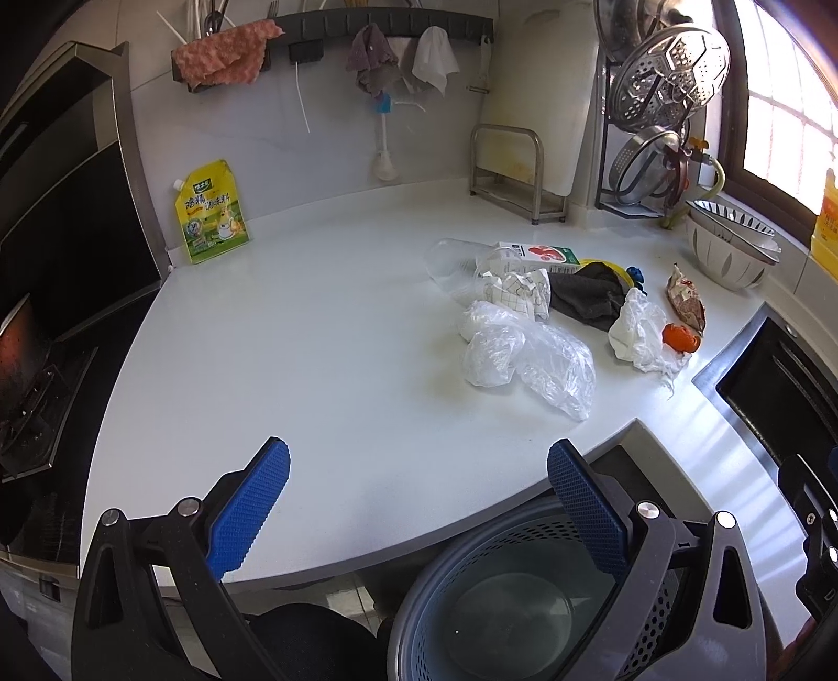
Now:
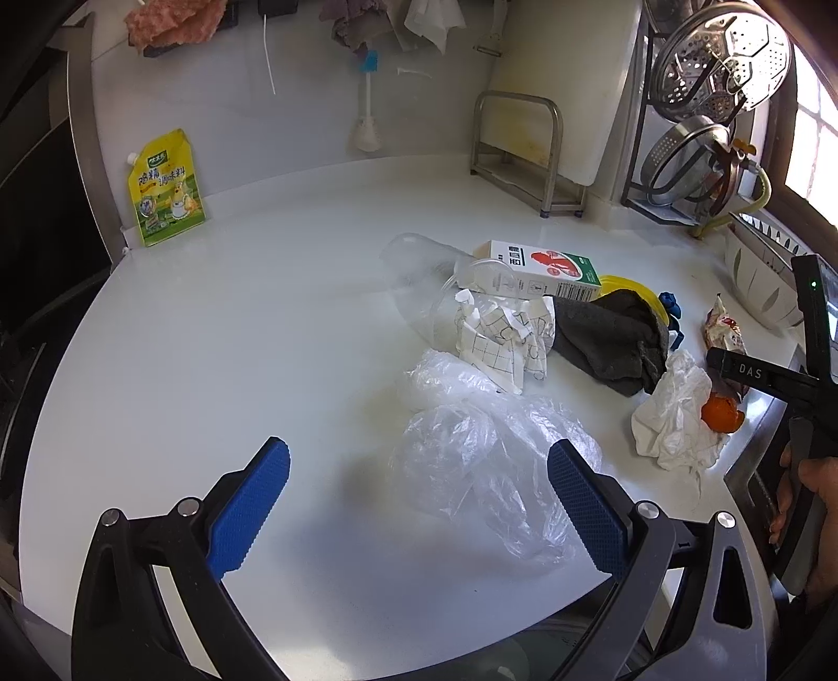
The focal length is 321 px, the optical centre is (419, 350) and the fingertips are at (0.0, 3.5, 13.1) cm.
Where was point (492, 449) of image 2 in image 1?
[524, 345]
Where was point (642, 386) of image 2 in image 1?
[615, 322]
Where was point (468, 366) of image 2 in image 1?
[500, 307]
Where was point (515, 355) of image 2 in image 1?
[527, 302]
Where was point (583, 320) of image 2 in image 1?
[568, 283]
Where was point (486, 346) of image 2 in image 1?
[509, 297]
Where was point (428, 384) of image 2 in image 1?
[479, 318]
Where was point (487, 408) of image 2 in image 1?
[517, 325]
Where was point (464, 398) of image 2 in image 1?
[502, 321]
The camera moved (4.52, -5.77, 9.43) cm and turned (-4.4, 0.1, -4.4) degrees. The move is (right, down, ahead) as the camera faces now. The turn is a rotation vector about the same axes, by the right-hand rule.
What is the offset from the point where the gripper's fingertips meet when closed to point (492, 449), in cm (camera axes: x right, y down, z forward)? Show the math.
In image 1: (524, 345)
Lens distortion: small
Without the rotation = (524, 345) rotated by (4.4, -0.1, 4.4) degrees = (525, 328)
Parallax in y = 328 - 449 = -121 px
Pixels from centre = 328 - 350 = -22 px
Depth = (focal length * move down - pixels from centre * move ahead) / parallax = (321 * (-5.77) - (-22) * 9.43) / (-121) = (-1852.17 - (-207.46)) / (-121) = -1644.71 / (-121) = 13.6 cm
Right of the camera ~ 3.2 cm
Down from the camera ~ 4.4 cm
Offset = (right, down, depth) - fingertips = (3.2, 4.4, 13.6) - (0.0, 3.5, 13.1) = (3.2, 0.9, 0.5) cm
Between the fingers? maybe
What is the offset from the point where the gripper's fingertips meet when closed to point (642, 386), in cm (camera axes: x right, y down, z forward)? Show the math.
In image 1: (615, 322)
Lens distortion: too large to triangulate
Estimated depth ~ 17.7 cm
Right of the camera ~ 15.0 cm
Down from the camera ~ 2.5 cm
Offset = (right, down, depth) - fingertips = (15.0, 2.5, 17.7) - (0.0, 3.5, 13.1) = (15.0, -1.0, 4.6) cm
Between the fingers? no
